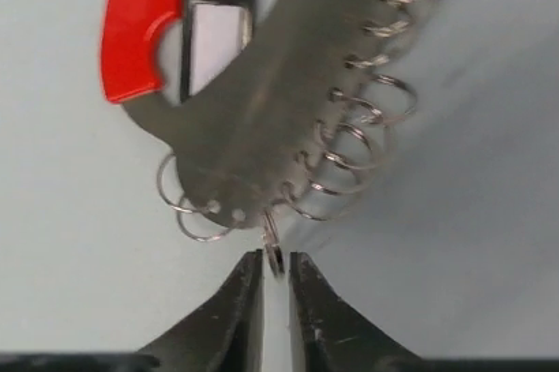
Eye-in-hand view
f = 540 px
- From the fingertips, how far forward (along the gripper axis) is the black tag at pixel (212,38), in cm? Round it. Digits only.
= 6
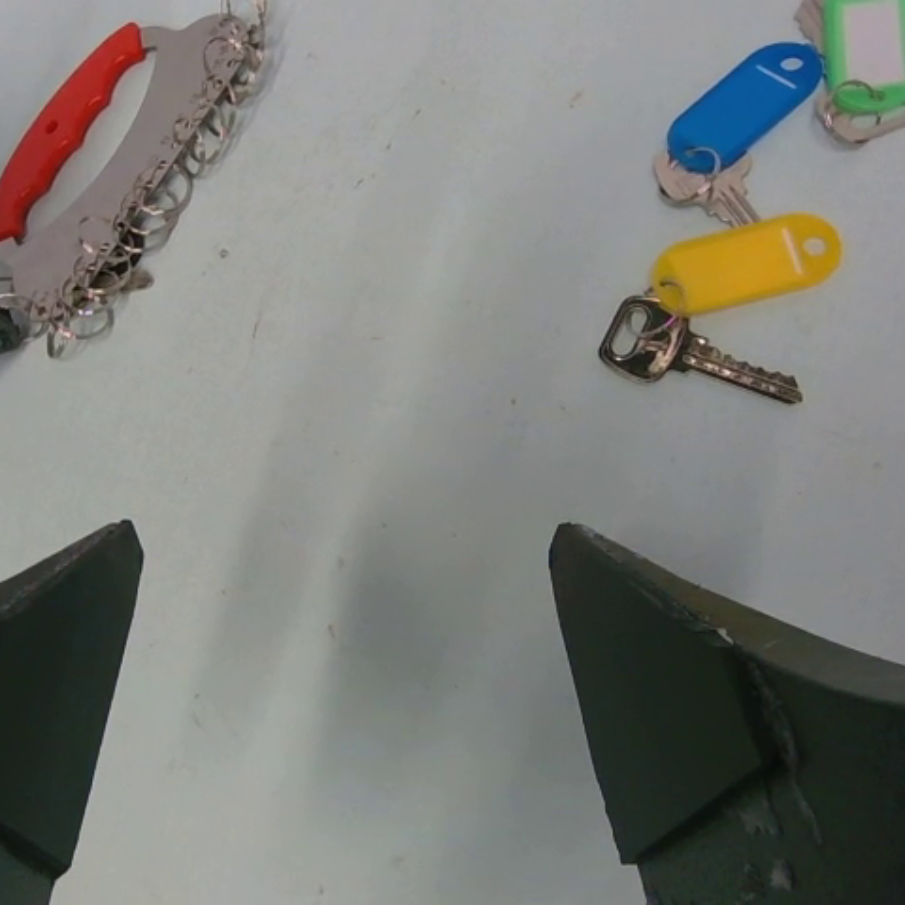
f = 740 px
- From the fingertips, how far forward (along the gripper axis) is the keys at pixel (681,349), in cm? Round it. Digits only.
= 7
